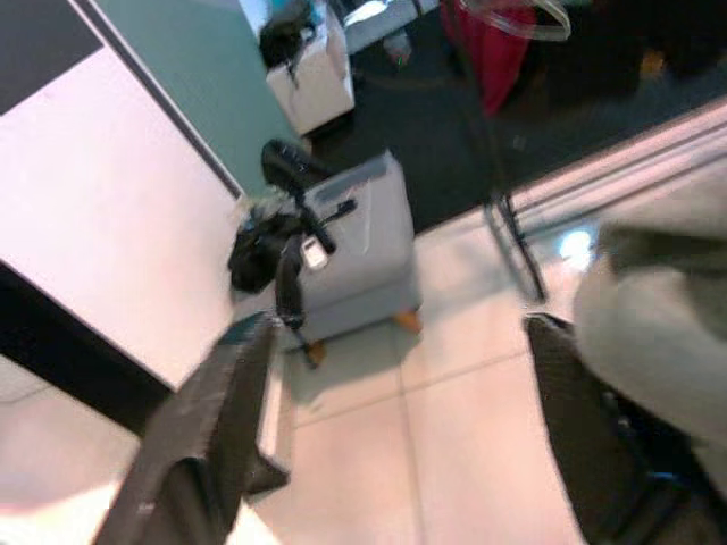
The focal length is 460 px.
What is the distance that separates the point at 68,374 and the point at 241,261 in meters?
0.427

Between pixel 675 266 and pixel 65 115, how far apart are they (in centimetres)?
109.7

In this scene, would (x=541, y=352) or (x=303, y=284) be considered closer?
(x=541, y=352)

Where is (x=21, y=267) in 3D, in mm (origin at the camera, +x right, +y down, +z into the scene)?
(-566, 3, 748)

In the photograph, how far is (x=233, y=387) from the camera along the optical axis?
7.9 cm

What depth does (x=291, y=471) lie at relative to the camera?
1.114 meters

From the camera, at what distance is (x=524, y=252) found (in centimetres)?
117.9

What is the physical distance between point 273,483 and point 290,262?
521 mm

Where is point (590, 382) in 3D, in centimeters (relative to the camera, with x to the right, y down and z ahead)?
(3.6, 1.9, 7.4)

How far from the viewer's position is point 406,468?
1006mm

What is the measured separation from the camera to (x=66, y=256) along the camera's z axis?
814 mm

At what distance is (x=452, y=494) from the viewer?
0.923m

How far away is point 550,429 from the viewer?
0.299 feet

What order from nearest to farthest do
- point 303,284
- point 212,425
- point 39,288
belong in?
point 212,425 → point 39,288 → point 303,284

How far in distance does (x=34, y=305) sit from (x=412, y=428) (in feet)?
2.591

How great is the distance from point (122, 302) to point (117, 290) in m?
0.025

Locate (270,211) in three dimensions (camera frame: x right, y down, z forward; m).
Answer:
(-0.250, -0.140, 1.188)

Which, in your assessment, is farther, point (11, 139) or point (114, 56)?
point (114, 56)

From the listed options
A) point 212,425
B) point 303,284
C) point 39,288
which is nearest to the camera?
point 212,425

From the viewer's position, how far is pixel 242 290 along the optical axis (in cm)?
119.2

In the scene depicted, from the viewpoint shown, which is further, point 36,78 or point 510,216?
point 510,216

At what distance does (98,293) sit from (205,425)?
901 mm

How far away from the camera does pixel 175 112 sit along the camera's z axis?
1292 millimetres
